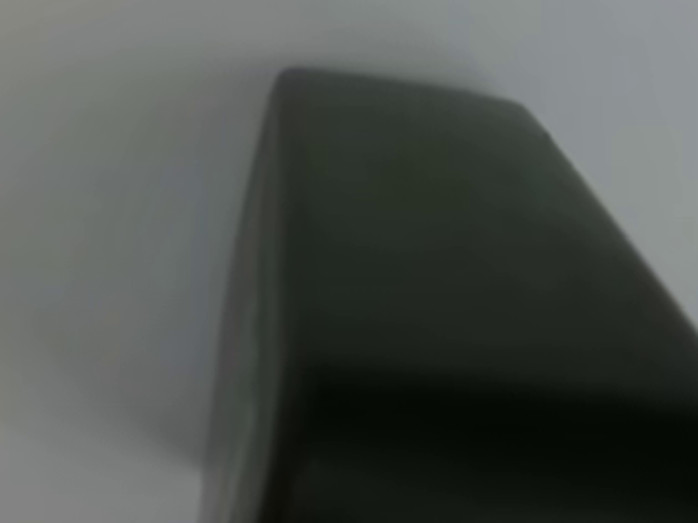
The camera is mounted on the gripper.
[request] Depth check: is the spot at column 650, row 209 in front of the spot at column 453, row 191 from the camera's point of view? (yes/no)
[reply] no
[request] Depth check: is the spot at column 422, row 131 in front of the spot at column 244, row 131 from the camera's point of view? (yes/no)
[reply] yes
[request] If I'm looking through this camera, how far away is the spot at column 255, row 158, in centimeters? Reply in plain English.
[reply] The z-distance from the camera to the spot at column 255, row 158 is 17.1 cm.
[request] Estimate, in the real 3D scene, the distance from the spot at column 140, row 462 to the spot at column 244, row 131. I need it in centimeters. Reply in plain English.
[reply] The distance separating the spot at column 140, row 462 and the spot at column 244, row 131 is roughly 5.0 cm.
[request] Give me the range from the camera to the spot at column 251, row 103. I need it in centimeters. Reply in plain English.
[reply] From the lens, the spot at column 251, row 103 is about 17.3 cm away.
[request] What's the distance to the spot at column 140, row 462 from the camera position, in centimeters? Reply in plain English.
[reply] From where the picture was taken, the spot at column 140, row 462 is about 19.0 cm away.
